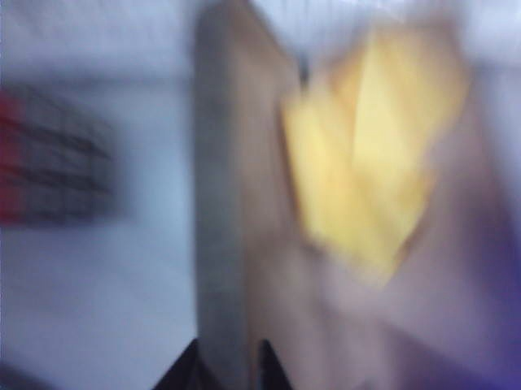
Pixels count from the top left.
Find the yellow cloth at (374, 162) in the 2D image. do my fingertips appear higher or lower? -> lower
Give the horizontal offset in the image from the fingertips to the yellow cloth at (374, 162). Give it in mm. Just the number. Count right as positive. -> 54
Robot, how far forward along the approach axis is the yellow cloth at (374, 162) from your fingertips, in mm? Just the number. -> 81
